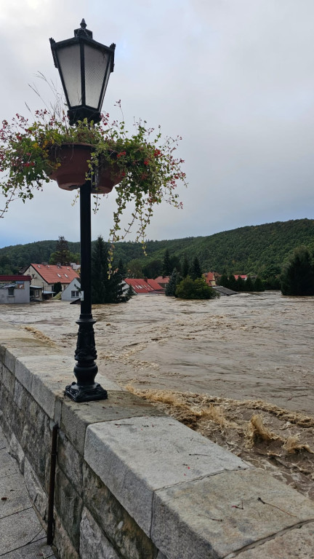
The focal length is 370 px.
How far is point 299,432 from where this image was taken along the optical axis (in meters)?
2.27

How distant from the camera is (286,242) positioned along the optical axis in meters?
74.7

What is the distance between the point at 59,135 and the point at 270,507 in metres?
2.08

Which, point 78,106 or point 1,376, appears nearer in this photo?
point 78,106

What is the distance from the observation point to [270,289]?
136 feet

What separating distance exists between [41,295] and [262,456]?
39336 millimetres

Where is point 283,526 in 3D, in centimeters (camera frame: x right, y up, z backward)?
(31, -61, -92)

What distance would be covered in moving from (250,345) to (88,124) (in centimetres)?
361

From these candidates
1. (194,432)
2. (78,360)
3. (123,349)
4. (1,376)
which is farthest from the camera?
(123,349)

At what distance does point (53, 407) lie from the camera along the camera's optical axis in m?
2.00

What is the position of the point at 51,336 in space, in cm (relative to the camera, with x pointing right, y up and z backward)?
(-169, -92, -598)

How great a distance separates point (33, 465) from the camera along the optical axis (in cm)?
227

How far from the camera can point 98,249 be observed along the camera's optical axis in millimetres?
25266

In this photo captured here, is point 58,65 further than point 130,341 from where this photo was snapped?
No

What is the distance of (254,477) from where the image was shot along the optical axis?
119 cm

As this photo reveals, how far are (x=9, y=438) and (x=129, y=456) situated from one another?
78.7 inches

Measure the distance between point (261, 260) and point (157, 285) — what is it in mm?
22729

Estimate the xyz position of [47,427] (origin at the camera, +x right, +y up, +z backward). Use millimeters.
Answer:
(-615, -831, -2086)

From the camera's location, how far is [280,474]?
1783 mm

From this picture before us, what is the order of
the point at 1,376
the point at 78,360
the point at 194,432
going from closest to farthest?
the point at 194,432 → the point at 78,360 → the point at 1,376

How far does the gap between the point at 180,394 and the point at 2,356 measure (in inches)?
64.5

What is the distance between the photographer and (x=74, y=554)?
1.61 metres

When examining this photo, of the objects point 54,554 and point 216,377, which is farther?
point 216,377
